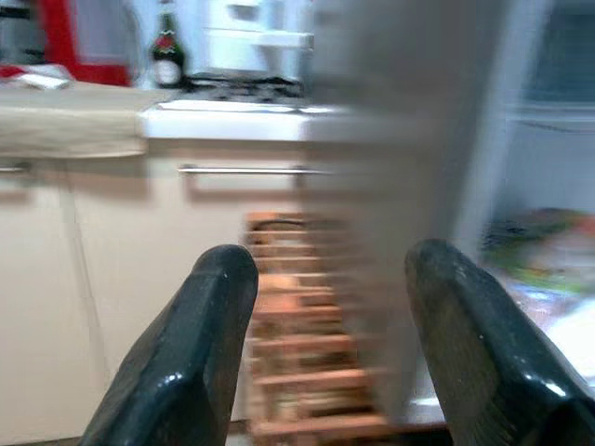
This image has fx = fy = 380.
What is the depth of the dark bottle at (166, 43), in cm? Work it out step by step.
True size ≈ 6.8 cm
Endpoints: (153, 45), (179, 43)
Size in the image = √((179 − 153)² + (45 − 43)²) = 26 px
Distance = focal length × true size ÷ size in the image = 380 × 6.8 ÷ 26 = 99.4 cm
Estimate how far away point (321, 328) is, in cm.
42.0
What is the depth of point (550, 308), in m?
0.354
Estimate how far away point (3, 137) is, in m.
0.543
